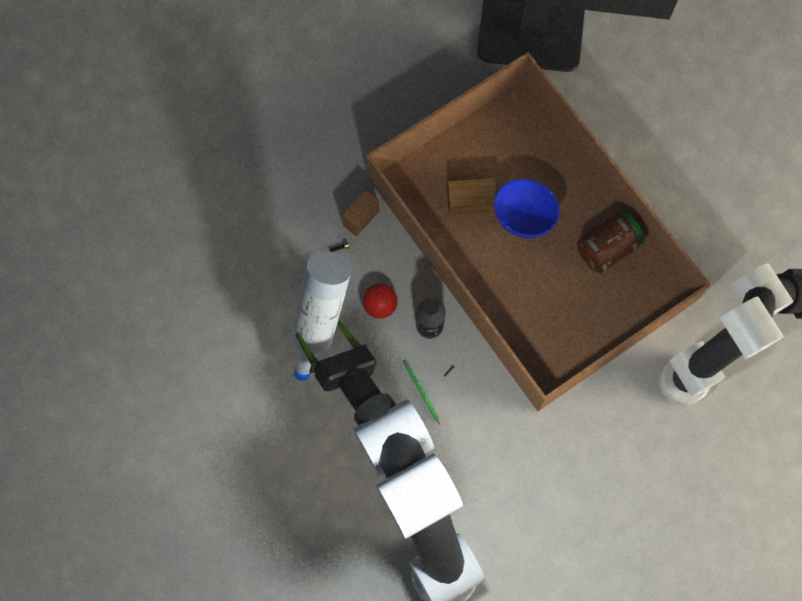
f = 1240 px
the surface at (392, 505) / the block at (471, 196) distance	81 cm.
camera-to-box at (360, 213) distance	248 cm.
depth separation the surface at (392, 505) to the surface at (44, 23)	76 cm.
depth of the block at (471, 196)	250 cm.
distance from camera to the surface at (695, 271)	241 cm.
